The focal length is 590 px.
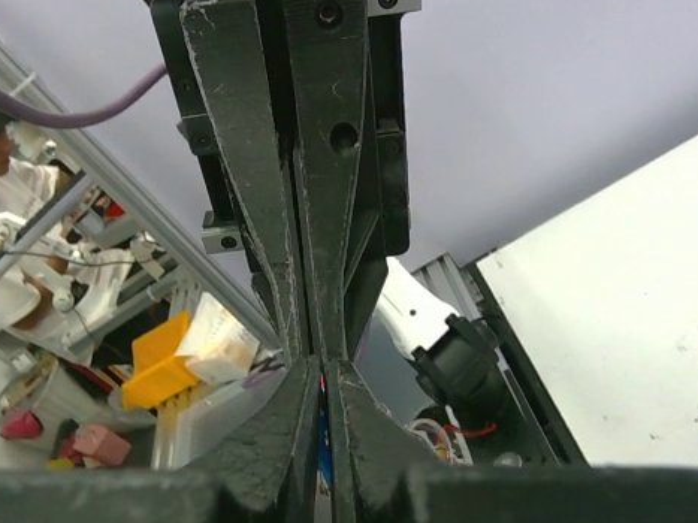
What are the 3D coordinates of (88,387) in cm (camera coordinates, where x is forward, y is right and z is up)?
(271.0, -122.8, -59.7)

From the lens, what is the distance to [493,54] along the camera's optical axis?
745 mm

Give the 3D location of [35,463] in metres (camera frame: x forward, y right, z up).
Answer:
(2.581, -1.432, -0.924)

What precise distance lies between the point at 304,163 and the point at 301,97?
0.059ft

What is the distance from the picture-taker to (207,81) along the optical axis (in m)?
0.165

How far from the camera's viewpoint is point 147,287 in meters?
1.374

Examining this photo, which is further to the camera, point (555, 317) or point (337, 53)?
point (555, 317)

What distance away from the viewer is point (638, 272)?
697 mm

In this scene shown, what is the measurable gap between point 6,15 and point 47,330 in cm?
102.9

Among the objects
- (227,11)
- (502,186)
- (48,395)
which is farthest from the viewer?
(48,395)

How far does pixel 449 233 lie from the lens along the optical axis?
0.885 m

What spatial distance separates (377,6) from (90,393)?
114.58 inches

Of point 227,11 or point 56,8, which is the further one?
point 56,8

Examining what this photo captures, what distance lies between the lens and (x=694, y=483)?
1.29 inches

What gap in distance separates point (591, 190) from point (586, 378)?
35.0 centimetres

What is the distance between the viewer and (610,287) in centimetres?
70.4

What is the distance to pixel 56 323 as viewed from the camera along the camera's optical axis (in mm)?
1453

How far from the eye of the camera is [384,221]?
0.704 feet

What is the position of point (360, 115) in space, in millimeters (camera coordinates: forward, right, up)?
(167, 3, 40)

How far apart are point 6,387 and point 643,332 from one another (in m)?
2.875

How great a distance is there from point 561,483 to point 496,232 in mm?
891

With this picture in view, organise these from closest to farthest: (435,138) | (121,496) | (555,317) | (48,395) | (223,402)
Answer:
(121,496) < (555,317) < (435,138) < (223,402) < (48,395)

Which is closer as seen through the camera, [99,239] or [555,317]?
[555,317]
